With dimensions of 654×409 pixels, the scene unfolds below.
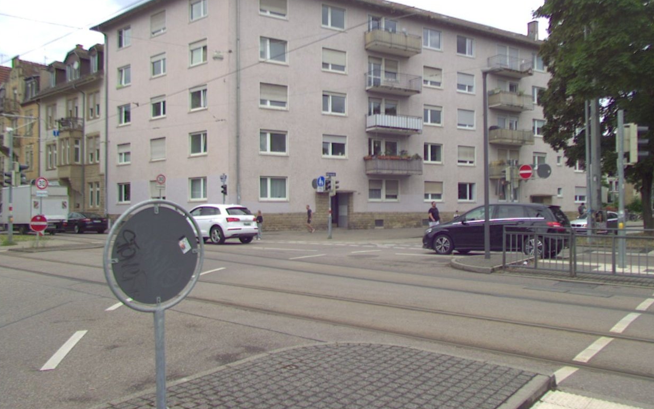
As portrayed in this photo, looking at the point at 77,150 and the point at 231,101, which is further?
the point at 77,150

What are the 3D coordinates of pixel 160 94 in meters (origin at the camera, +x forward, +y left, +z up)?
(36.62, 11.59, 7.46)

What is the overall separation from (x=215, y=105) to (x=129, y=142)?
33.0 ft

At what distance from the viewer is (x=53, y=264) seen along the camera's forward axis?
15.1 meters

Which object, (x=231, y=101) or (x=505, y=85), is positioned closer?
(x=231, y=101)

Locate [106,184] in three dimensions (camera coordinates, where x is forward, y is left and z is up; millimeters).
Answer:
(41218, 17245, 1541)

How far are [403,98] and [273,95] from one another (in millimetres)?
10645

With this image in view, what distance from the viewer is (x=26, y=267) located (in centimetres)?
1446

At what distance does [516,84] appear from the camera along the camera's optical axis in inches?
1789

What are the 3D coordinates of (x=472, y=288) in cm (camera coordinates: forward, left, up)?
(942, -260, -146)

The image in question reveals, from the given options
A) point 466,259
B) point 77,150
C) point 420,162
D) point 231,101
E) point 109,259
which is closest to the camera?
point 466,259

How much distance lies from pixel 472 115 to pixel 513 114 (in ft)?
15.4

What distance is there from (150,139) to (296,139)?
10897 mm

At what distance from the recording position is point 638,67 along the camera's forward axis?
16422 mm

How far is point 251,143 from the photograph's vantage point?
3273 centimetres

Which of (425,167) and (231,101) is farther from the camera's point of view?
(425,167)

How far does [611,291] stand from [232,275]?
296 inches

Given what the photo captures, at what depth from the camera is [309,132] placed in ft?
115

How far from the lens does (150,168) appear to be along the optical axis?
37.3 meters

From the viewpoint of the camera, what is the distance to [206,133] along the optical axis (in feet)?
109

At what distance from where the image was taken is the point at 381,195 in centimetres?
3793

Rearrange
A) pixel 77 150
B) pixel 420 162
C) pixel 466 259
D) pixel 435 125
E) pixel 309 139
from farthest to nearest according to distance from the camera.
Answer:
pixel 77 150 > pixel 435 125 > pixel 420 162 > pixel 309 139 > pixel 466 259

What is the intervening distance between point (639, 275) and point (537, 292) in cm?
324
